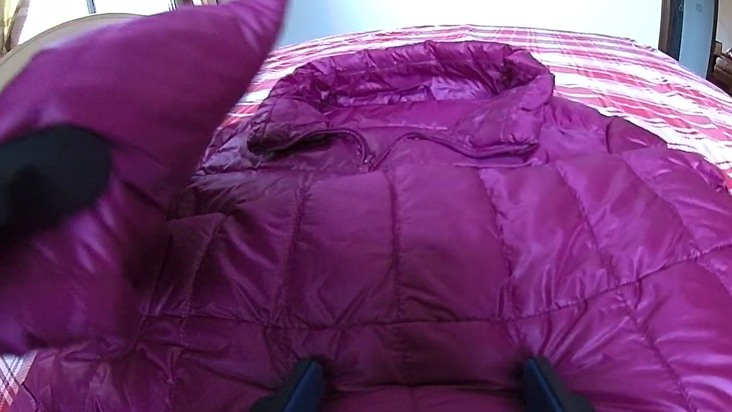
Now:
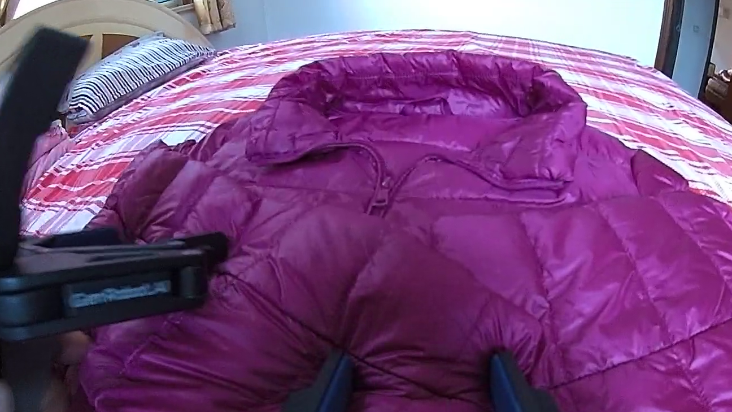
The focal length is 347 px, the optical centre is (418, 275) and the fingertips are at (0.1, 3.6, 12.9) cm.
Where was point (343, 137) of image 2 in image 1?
[333, 126]
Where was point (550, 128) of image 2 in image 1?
[517, 99]
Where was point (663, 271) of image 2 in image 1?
[615, 219]
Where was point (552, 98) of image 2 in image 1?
[522, 73]
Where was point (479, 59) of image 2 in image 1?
[452, 45]
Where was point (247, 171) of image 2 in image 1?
[248, 160]
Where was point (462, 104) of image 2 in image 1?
[444, 90]
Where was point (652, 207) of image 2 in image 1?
[612, 162]
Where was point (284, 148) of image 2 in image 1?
[280, 137]
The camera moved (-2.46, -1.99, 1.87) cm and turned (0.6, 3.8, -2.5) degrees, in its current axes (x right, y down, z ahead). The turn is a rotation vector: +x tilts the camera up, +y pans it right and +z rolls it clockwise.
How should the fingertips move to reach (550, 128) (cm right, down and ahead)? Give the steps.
Match in image 1: (517, 99)
Lens distortion: large, but it mostly cancels out here
With the camera's turn undone = (517, 99) rotated by (-0.6, -3.8, 2.5) degrees = (499, 110)
Shift in x = 499 - 550 = -51 px
Pixels from centre = 499 - 418 = 81 px
Depth = (focal length * move right - pixels from centre * move ahead) / shift = (347 * (-2.46) - 81 * 1.87) / (-51) = (-853.62 - 151.47) / (-51) = -1005.09 / (-51) = 19.7 cm
Right of the camera ~ 8.5 cm
Down from the camera ~ -9.5 cm
From the fingertips = (right, down, depth) - fingertips = (8.5, -9.5, 19.7) - (0.1, 3.6, 12.9) = (8.4, -13.1, 6.8) cm
Would the fingertips close on that exact spot? no
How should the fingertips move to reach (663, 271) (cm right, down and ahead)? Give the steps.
Match in image 1: (615, 219)
Lens distortion: too large to triangulate
Estimated depth ~ 12.1 cm
Right of the camera ~ 10.5 cm
Down from the camera ~ -0.2 cm
From the fingertips = (right, down, depth) - fingertips = (10.5, -0.2, 12.1) - (0.1, 3.6, 12.9) = (10.4, -3.8, -0.8) cm
Would the fingertips close on that exact spot? no
